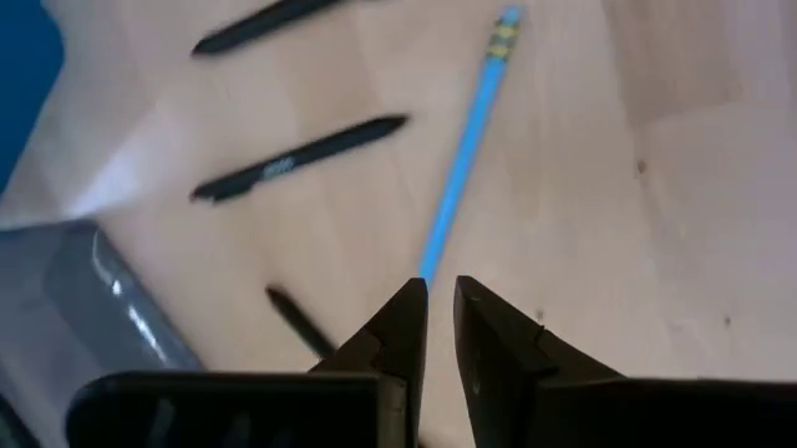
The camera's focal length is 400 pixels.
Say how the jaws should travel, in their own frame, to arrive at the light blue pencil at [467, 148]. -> 1.8 centimeters to the right / 2.8 centimeters up / 7.7 centimeters forward.
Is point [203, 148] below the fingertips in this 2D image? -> No.
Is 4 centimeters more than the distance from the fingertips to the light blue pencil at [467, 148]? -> No.
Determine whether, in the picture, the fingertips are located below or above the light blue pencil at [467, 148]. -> Below.
